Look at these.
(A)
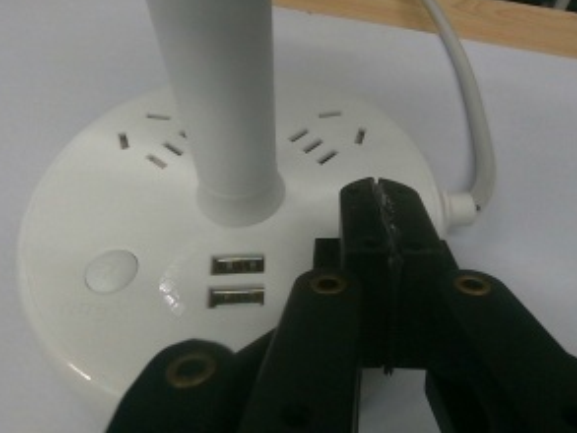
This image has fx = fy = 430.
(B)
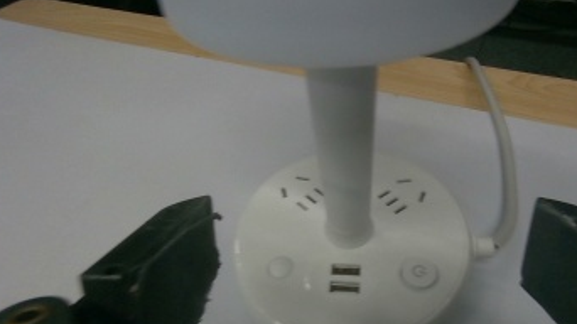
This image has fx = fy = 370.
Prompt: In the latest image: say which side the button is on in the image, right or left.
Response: Right.

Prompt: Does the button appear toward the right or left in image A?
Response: Left.

